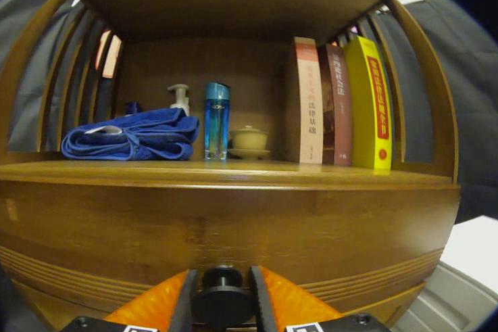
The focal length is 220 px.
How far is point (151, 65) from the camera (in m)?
0.486
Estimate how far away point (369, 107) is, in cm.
28.5
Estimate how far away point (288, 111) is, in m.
0.461
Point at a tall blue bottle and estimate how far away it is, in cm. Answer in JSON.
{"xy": [216, 120], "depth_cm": 45.3}
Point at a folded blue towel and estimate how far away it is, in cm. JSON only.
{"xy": [134, 135], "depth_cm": 25.4}
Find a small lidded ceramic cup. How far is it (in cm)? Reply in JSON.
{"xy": [249, 140], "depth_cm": 43.5}
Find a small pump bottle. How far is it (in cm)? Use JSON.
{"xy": [180, 98], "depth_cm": 46.8}
